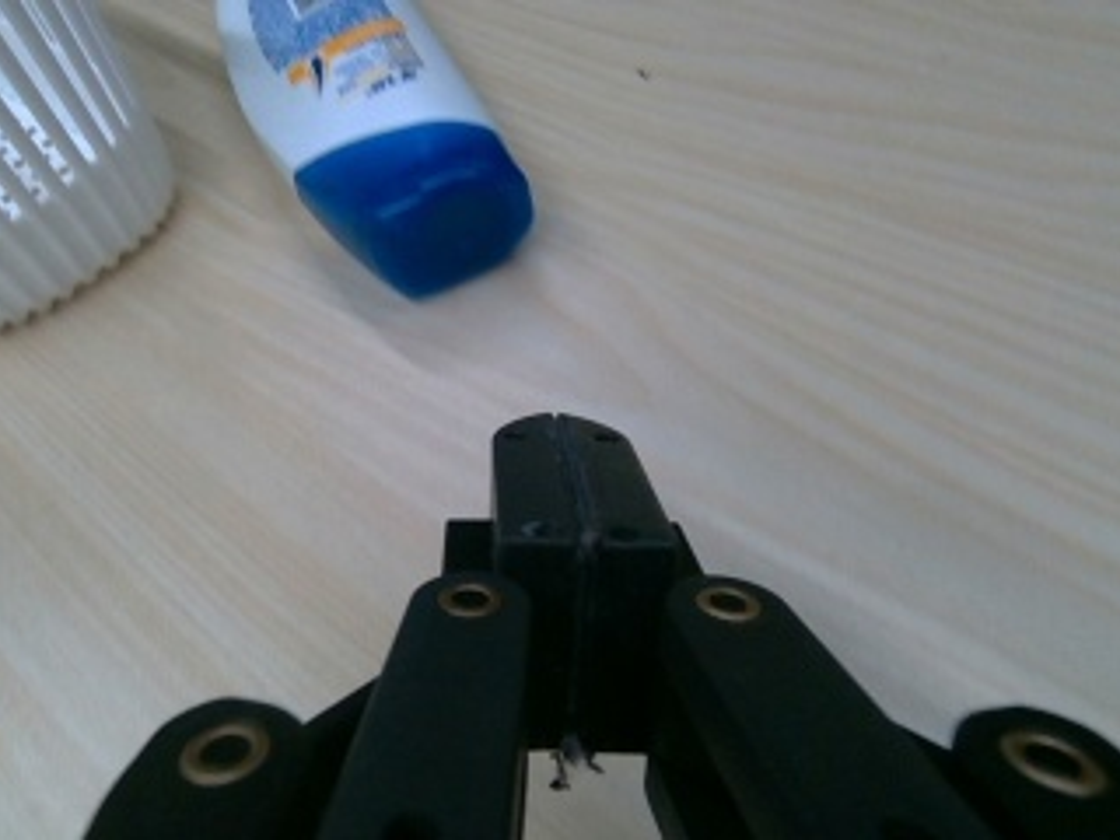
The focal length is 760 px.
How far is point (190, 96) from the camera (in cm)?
26.6
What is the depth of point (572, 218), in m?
0.21
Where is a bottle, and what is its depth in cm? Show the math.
Pixel: (369, 120)
Opposite edges: (290, 178), (456, 67)
Span in pixels = sqrt((456 - 290)**2 + (178 - 67)**2) = 200 px
Physical span ~ 5.3 cm
Distance from the camera = focal length * physical span / span in pixels = 760 * 5.3 / 200 = 20.1 cm
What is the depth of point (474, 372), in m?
0.19
